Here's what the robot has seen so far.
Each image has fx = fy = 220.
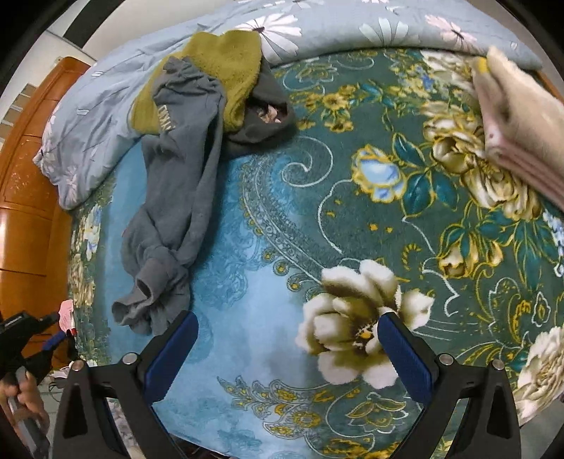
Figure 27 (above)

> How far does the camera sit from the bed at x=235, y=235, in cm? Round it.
about 31 cm
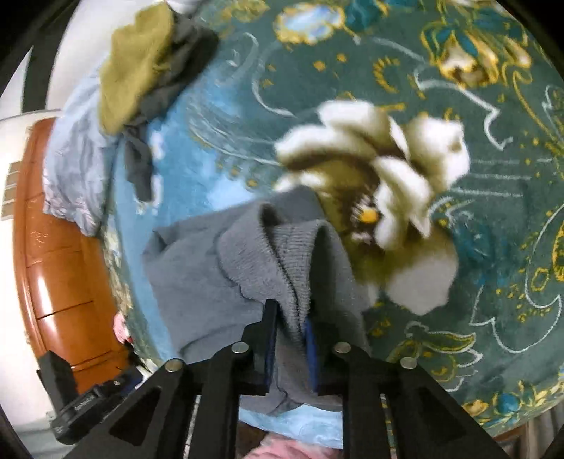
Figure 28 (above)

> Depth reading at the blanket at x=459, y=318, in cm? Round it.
about 10 cm
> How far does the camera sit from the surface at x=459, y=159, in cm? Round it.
about 9 cm
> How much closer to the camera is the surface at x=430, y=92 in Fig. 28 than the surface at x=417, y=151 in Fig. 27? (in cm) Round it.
14 cm
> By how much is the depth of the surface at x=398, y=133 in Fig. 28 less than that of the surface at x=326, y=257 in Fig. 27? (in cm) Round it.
15 cm
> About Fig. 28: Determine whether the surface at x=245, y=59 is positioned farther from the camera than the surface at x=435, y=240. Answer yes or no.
yes
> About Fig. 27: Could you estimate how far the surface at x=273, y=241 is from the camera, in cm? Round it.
about 29 cm
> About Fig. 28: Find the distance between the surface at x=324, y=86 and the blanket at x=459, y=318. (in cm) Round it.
about 19 cm
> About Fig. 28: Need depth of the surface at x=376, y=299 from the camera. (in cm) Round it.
about 14 cm
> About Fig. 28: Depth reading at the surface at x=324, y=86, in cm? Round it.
about 13 cm
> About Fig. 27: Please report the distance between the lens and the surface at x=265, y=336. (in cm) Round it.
about 27 cm
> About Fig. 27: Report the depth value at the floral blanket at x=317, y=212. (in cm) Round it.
about 28 cm
